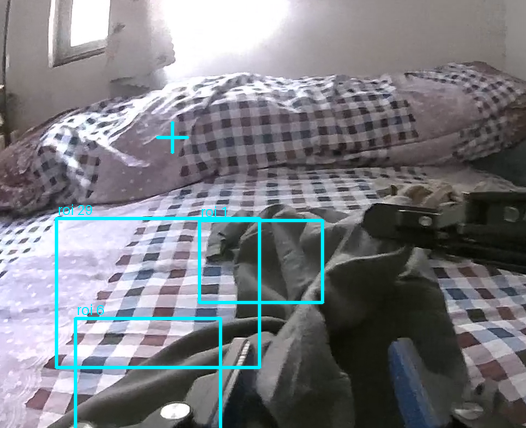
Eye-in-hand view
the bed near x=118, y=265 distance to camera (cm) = 47.5
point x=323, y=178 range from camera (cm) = 78.9
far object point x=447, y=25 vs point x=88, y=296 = point x=447, y=25
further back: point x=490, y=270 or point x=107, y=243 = point x=107, y=243
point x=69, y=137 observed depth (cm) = 80.6
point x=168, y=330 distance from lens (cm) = 32.8
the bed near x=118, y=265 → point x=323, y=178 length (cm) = 50.5
